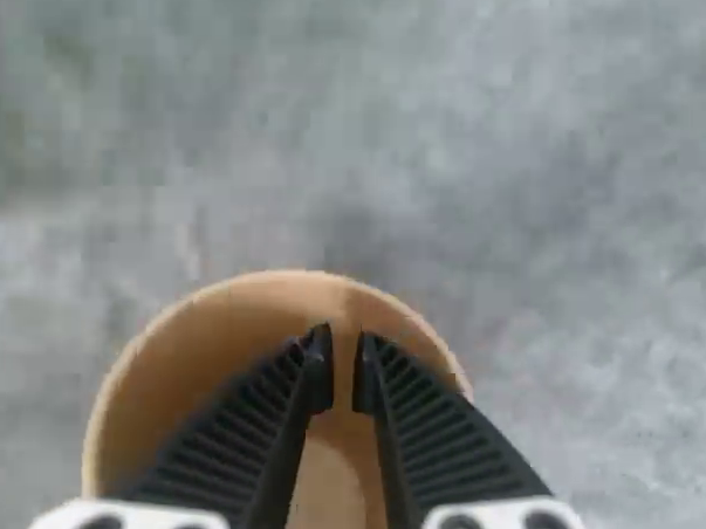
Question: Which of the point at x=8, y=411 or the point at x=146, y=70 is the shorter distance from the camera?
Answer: point at x=146, y=70

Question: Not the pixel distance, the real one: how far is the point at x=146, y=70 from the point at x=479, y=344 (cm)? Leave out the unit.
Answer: 12.4

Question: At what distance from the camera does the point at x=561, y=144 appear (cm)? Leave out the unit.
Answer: 14.5

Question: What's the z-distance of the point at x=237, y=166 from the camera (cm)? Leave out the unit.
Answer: 14.4

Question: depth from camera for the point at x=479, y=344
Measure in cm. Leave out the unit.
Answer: 17.1

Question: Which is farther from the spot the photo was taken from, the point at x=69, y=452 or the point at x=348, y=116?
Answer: point at x=69, y=452

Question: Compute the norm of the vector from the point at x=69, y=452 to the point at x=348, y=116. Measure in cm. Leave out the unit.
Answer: 14.9

